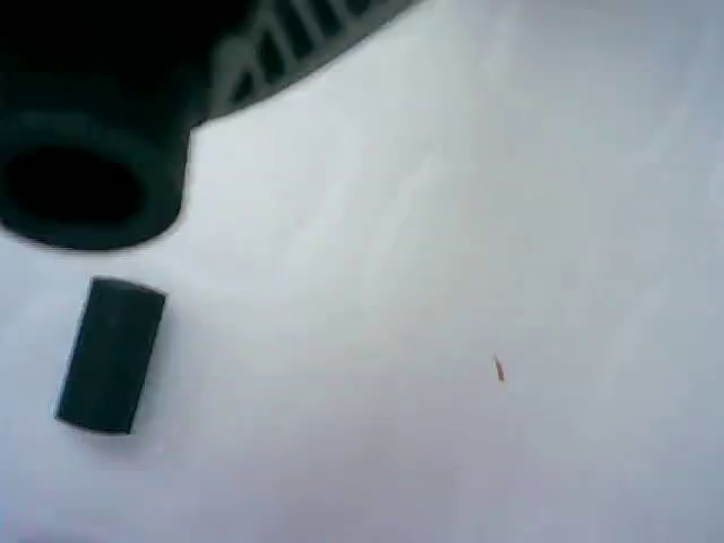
distance from the spot at 153,411 to the spot at 67,308? Give it in cm. Digits only. 7.2
distance from the spot at 45,429 to the spot at 689,234? Give it in cm. Digits only. 38.1
distance from the spot at 82,284 to the spot at 45,449? Give it in cm. Digits only. 8.9
What distance separates the spot at 689,234 from the camera? Give it in cm. Digits only. 31.0
Tell me the distance from the camera to the spot at 342,70. Give it in cm. Digits only. 29.6
